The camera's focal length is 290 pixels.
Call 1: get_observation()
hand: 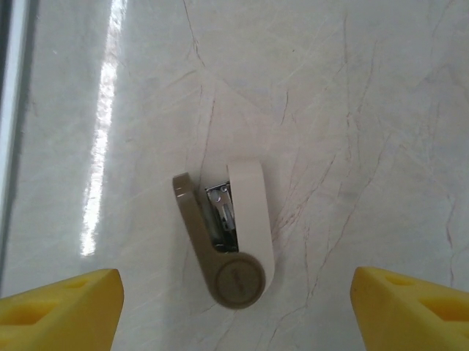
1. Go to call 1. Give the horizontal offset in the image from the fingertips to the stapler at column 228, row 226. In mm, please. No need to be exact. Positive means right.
-3
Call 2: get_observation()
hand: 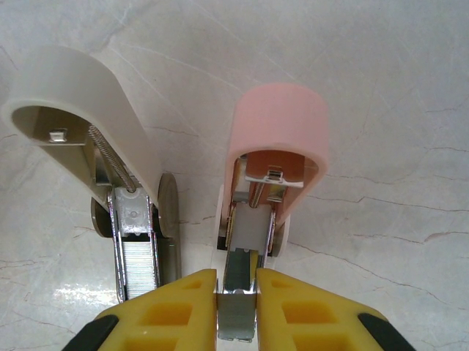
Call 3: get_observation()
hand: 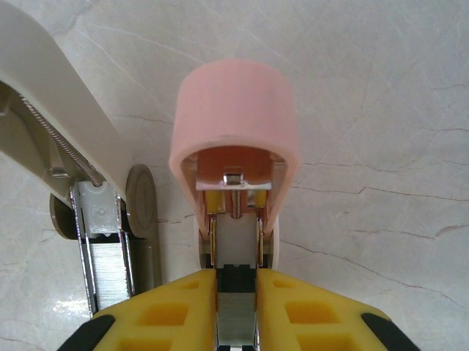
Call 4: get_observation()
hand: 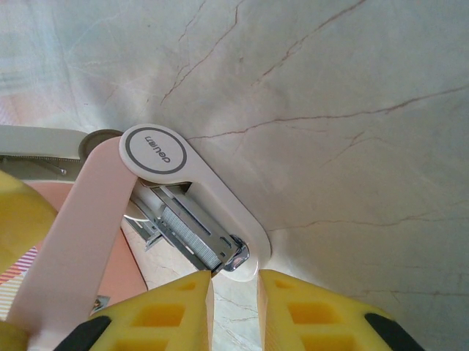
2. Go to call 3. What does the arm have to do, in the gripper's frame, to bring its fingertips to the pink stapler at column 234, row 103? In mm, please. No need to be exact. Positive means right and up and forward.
-1, 64, -25
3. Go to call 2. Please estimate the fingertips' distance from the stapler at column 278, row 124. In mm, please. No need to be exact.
59
